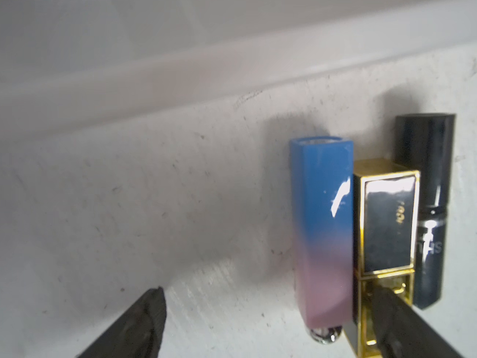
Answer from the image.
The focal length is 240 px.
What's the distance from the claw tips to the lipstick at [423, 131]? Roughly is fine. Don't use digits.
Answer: three inches
